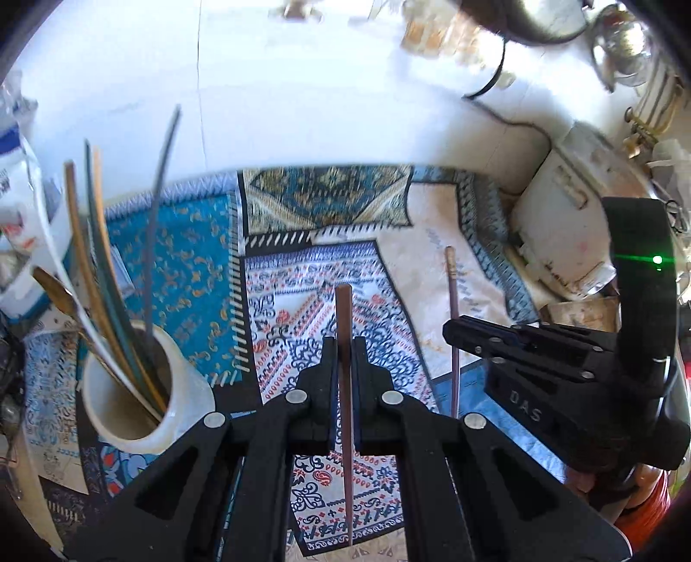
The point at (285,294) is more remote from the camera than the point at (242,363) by 52 millimetres.
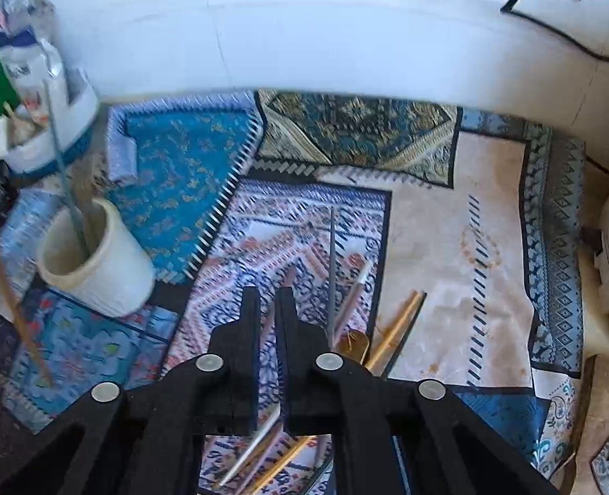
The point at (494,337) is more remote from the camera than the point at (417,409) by 196 millimetres.
